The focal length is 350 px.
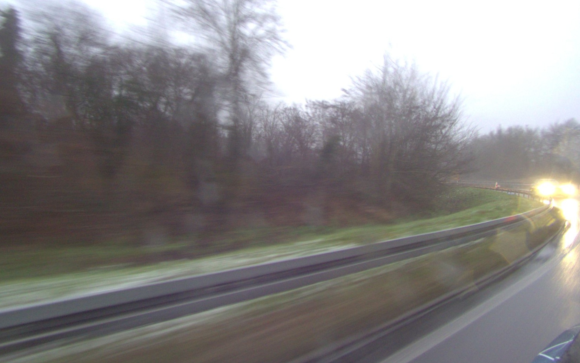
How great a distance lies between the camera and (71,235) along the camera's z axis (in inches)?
337

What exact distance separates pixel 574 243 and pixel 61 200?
13300 mm

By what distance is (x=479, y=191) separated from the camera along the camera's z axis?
37.1 metres

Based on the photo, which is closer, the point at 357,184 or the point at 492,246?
the point at 492,246

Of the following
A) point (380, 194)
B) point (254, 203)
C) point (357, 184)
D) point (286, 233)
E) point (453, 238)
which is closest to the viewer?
point (453, 238)

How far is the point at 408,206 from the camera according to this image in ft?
73.8

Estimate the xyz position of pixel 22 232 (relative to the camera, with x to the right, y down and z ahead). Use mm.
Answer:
(-6544, 1189, 8165)

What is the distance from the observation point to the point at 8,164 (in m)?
8.55

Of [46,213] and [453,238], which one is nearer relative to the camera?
[453,238]

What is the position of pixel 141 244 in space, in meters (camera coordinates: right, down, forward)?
(-4.16, 1.69, 9.54)

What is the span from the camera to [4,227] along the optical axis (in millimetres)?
7724

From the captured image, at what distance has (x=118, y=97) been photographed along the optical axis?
570 inches

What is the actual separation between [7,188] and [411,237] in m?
9.66

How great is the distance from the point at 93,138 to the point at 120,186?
14.5 ft

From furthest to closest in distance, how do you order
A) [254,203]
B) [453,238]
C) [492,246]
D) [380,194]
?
[380,194] → [254,203] → [492,246] → [453,238]

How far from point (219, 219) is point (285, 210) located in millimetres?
3065

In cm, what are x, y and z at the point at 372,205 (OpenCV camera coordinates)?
(414, 114, 1767)

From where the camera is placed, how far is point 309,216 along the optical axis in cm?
1449

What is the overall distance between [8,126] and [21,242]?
3.37 meters

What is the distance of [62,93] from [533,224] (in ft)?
56.8

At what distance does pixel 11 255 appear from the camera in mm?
7471

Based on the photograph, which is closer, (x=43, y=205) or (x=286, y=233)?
(x=43, y=205)

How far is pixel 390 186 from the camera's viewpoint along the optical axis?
22.9 m
